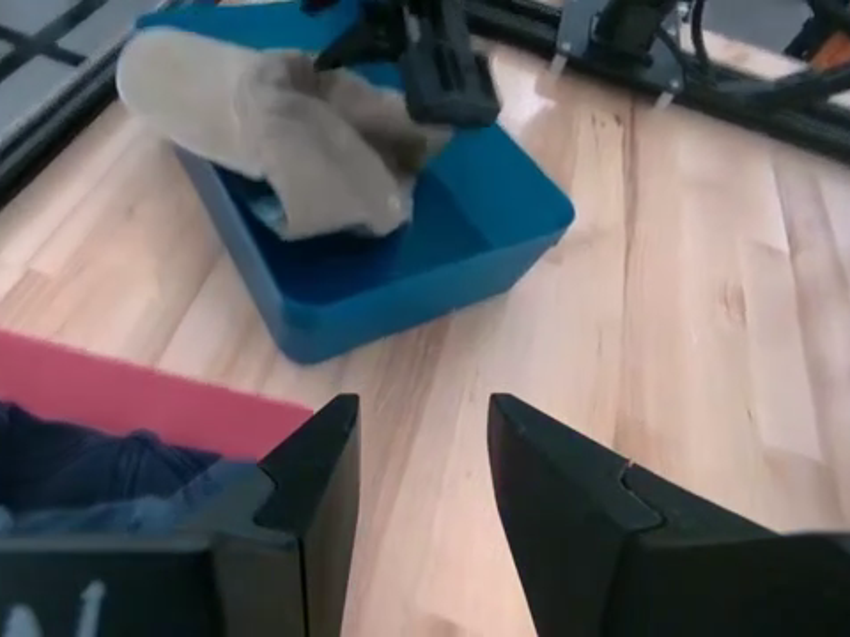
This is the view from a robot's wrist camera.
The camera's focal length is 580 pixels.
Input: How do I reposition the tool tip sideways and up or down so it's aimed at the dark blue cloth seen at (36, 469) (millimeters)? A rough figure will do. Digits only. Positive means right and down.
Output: [-161, 92]
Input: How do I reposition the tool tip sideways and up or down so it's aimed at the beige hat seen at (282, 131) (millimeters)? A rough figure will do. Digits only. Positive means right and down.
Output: [-60, -48]
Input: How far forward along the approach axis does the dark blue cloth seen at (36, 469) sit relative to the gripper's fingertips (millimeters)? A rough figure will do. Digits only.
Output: 118
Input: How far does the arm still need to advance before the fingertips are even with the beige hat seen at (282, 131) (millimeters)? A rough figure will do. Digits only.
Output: 225
